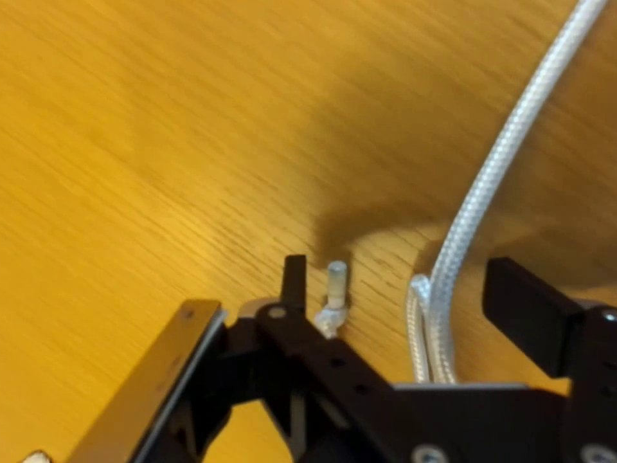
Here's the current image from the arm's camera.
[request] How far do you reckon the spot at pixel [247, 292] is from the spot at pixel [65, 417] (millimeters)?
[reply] It's about 143 millimetres.
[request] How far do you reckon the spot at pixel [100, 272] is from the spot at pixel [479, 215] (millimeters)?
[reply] It's about 161 millimetres.
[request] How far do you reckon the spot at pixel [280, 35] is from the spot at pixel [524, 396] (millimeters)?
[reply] It's about 127 millimetres.
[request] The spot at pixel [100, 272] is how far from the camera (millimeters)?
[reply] It's about 212 millimetres away.
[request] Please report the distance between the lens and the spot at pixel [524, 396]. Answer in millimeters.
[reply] Looks like 93 millimetres.
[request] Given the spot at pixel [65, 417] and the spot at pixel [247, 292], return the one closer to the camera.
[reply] The spot at pixel [247, 292], by the look of it.
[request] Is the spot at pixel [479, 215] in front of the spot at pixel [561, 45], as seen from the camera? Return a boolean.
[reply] False
